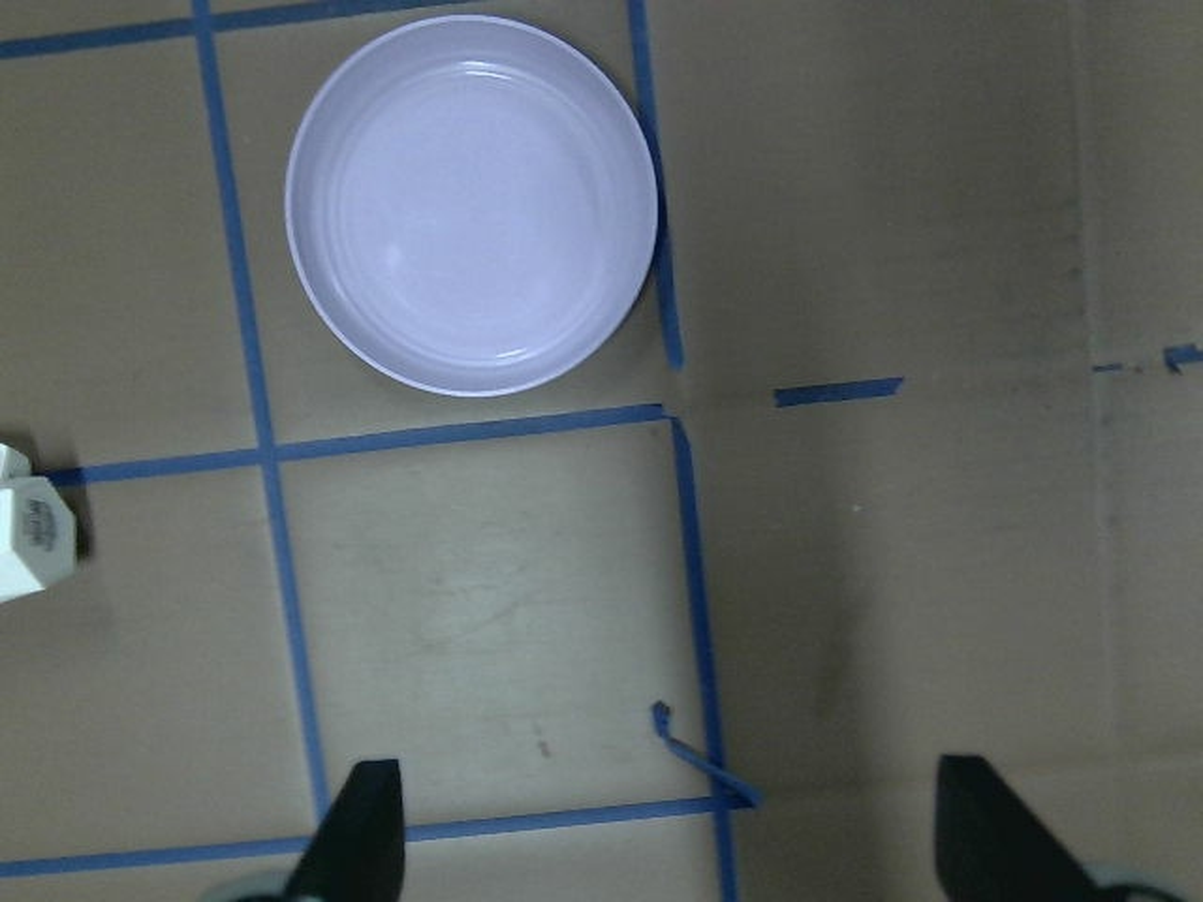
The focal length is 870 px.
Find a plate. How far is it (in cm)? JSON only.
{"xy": [470, 188], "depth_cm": 48.2}
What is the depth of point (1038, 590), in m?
0.512
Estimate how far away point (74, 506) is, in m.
0.508
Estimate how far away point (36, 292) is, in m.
0.494
